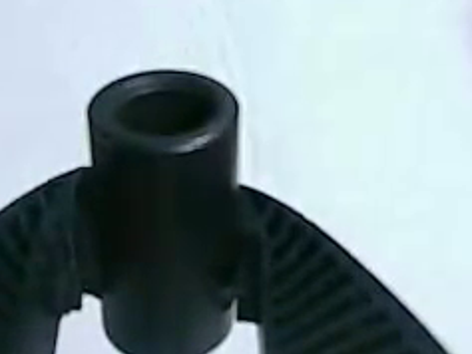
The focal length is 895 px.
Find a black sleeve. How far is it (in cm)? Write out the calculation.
Position in the image: (160, 213)
Endpoints: (86, 221), (241, 213)
Apparent span = √((241 - 86)² + (221 - 213)²) = 155 px
Real span ≈ 2.2 cm
Depth = focal length × real span / apparent span = 895 × 2.2 / 155 = 12.7 cm
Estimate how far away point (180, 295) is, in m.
0.128
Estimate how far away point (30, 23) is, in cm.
37.4
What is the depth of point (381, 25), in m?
0.368
